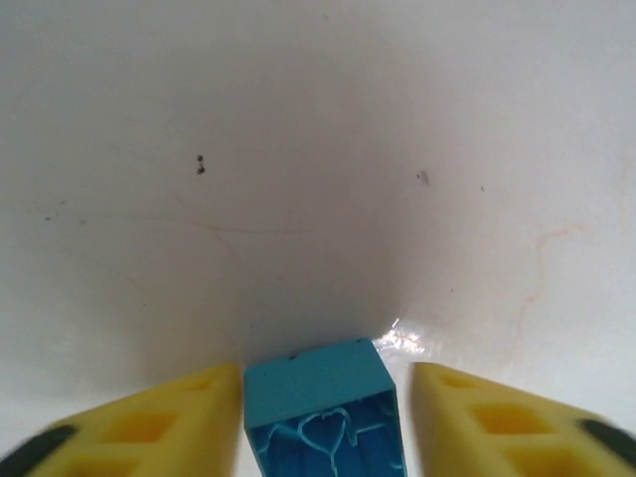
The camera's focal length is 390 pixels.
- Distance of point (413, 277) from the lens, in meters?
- Somewhere near 0.099 m.
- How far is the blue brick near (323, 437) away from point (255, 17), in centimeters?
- Close to 8.8 cm.
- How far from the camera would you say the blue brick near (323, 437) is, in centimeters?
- The blue brick near (323, 437) sits about 8.5 cm away.
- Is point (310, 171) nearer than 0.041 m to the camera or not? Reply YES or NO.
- NO
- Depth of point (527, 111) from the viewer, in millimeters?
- 91 mm from the camera.
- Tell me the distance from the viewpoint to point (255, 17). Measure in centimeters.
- 7.5 cm from the camera.
